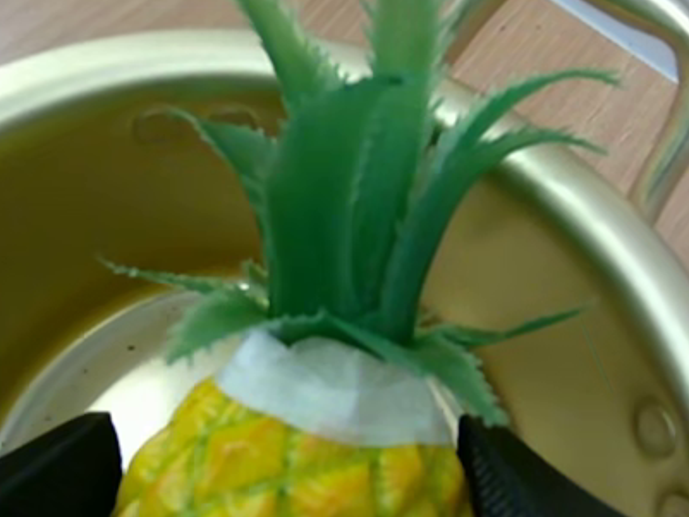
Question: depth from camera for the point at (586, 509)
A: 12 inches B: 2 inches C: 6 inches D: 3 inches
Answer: D

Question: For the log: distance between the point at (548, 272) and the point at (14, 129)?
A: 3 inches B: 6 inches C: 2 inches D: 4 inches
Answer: D

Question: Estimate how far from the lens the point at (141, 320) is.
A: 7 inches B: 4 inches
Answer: A

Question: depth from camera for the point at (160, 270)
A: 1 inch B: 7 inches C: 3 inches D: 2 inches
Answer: B

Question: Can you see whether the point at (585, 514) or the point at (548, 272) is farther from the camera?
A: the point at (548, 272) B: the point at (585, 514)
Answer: A

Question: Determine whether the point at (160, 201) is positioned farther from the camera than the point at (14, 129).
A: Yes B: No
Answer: A

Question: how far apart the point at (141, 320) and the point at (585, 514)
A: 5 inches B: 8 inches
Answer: A

